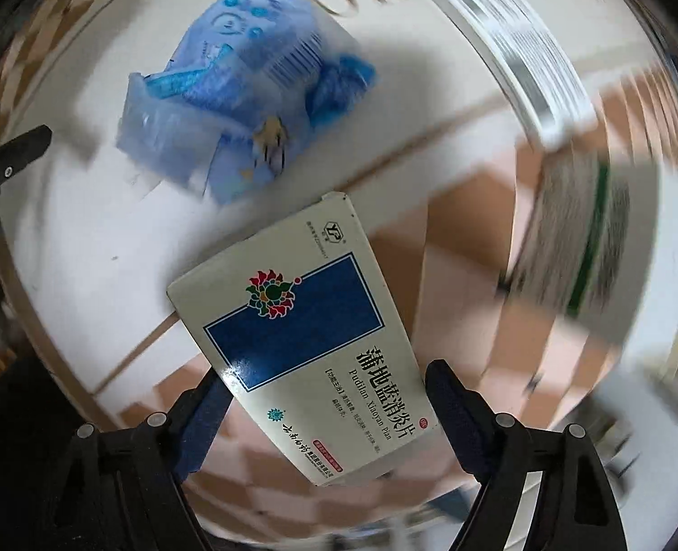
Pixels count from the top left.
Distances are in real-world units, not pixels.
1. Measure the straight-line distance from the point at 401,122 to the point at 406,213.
4.0 centimetres
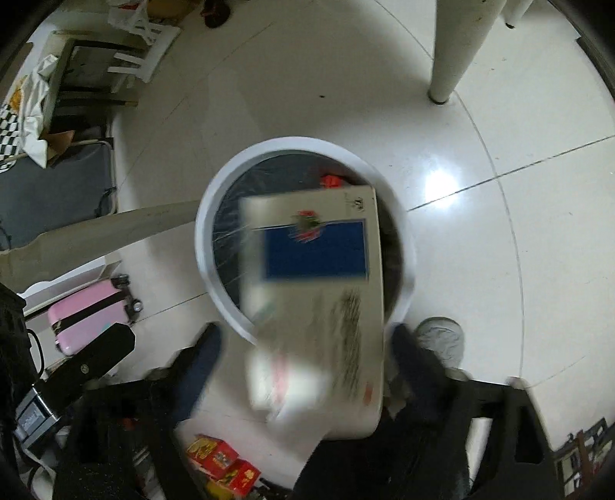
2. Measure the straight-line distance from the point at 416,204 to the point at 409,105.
18.6 centimetres
